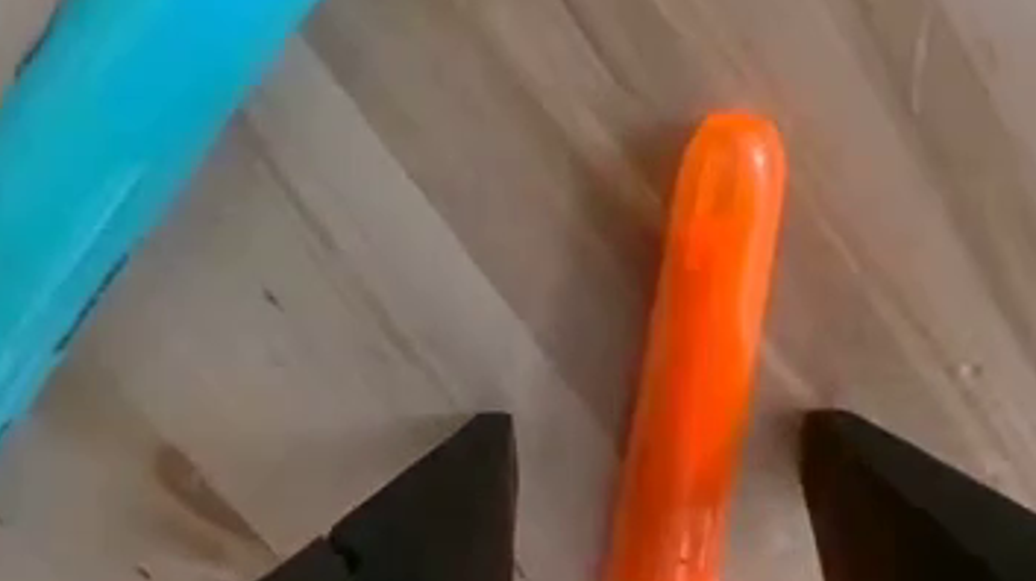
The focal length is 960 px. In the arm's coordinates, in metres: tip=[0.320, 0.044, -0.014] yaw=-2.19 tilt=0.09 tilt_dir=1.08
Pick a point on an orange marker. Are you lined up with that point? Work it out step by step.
Orange marker: pixel (691, 438)
Where the gripper would land: (675, 451)
Error right in the picture ≈ 0.002 m
Error up in the picture ≈ 0.005 m
Picture right, in the arm's axes = (cos(yaw), sin(yaw)) = (cos(-2.19), sin(-2.19)) = (-0.580, -0.814)
Picture up, in the arm's axes = (-sin(yaw), cos(yaw)) = (0.814, -0.580)
Move = error right * picture right + error up * picture up = 0.002 * (-0.580, -0.814) + 0.005 * (0.814, -0.580) = (0.003, -0.005) m
New position = tip + move = (0.320, 0.044) + (0.003, -0.005) = (0.323, 0.039) m
Distance to move = sqrt(0.003^2 + (-0.005)^2) = 0.006 m
Lined up (within 0.02 m)? 0.006 < 0.02, so yes
